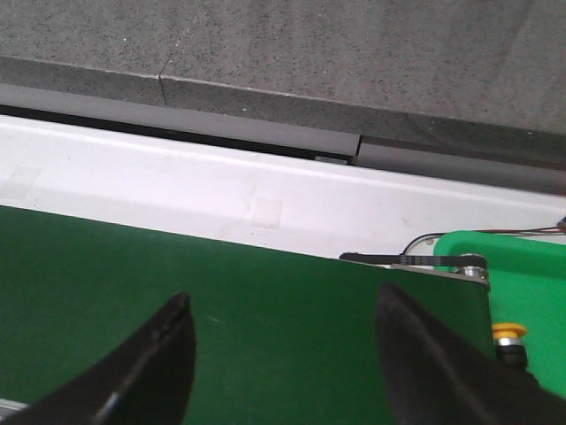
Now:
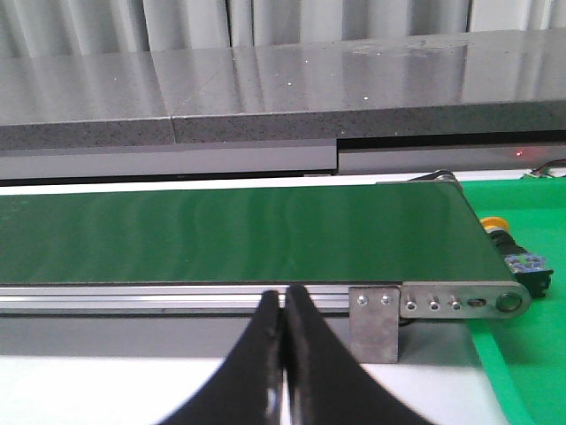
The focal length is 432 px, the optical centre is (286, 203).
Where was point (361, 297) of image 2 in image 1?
out of view
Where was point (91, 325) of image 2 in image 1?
hidden
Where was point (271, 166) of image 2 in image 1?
[280, 143]
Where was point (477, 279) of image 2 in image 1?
out of view
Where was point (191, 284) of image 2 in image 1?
out of view
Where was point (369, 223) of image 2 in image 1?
[378, 346]
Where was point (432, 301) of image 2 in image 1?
out of view
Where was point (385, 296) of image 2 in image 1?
out of view
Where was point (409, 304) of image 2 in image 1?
out of view
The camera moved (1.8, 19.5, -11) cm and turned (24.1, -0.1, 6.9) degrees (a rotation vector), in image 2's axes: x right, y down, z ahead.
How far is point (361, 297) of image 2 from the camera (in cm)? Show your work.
Match in image 1: out of view, so can't triangulate
Depth ≈ 29.0 cm
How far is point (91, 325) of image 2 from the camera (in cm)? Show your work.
Match in image 1: hidden, so can't triangulate
Depth ≈ 38.0 cm
